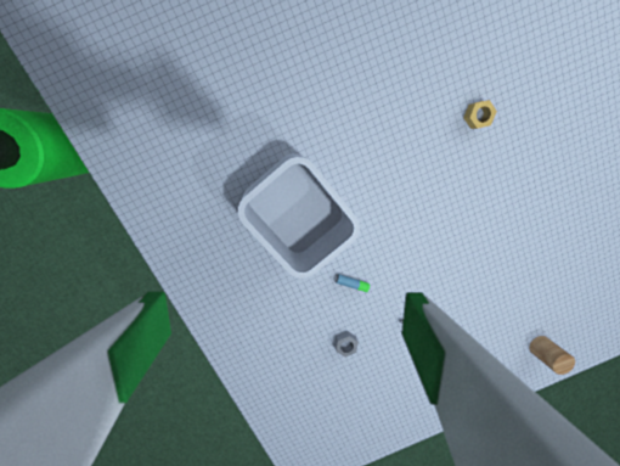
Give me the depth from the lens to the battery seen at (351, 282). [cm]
Approximately 48.6 centimeters.
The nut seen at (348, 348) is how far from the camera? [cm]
About 52.3 centimeters from the camera.
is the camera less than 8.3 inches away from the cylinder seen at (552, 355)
nope
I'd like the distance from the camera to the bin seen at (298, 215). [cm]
I'd estimate 46.1 centimeters.
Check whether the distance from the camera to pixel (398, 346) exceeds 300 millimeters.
yep
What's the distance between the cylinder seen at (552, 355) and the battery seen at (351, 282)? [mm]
Just about 342 millimeters.
